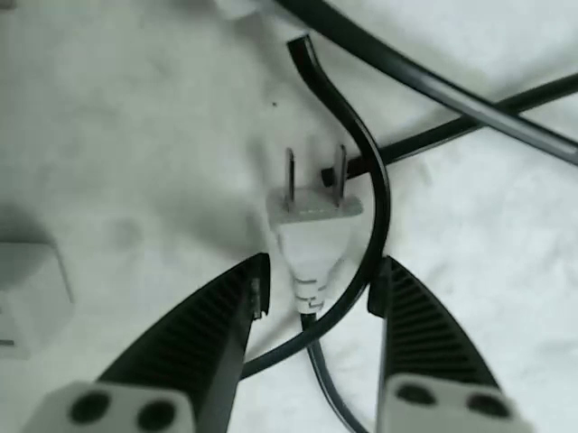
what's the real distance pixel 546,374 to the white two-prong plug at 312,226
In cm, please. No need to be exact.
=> 11 centimetres.
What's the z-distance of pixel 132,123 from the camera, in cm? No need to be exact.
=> 11 centimetres.
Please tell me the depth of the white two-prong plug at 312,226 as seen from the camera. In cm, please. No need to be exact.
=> 10 centimetres.
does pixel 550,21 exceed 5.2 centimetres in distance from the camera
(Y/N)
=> Y.
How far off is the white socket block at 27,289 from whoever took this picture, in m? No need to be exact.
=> 0.11 metres.
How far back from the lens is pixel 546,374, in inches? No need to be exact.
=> 6 inches.
